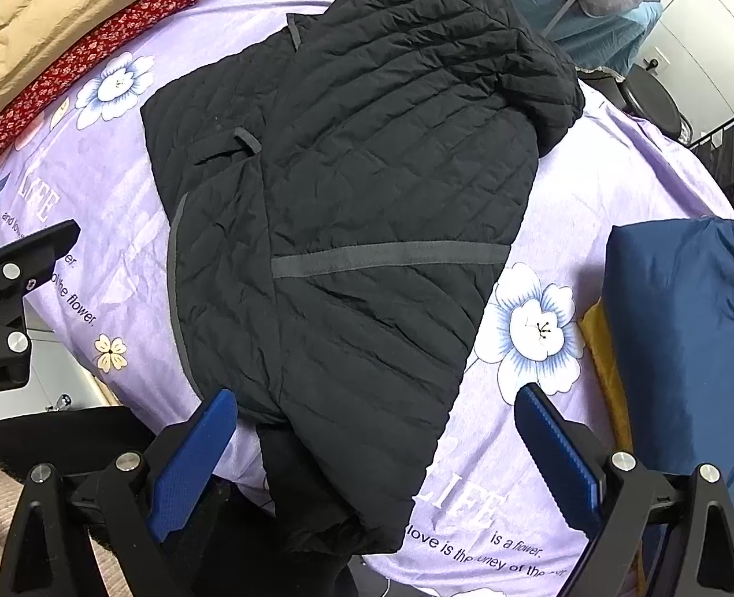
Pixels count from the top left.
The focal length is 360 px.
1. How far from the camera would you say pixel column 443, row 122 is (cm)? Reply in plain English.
It's roughly 21.9 cm from the lens.
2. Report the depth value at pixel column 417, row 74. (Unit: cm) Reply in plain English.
It's roughly 21.3 cm from the lens.
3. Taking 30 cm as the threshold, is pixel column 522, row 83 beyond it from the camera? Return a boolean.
false
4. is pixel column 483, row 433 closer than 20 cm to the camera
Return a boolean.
false
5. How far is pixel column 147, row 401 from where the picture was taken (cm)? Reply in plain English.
About 24.7 cm.
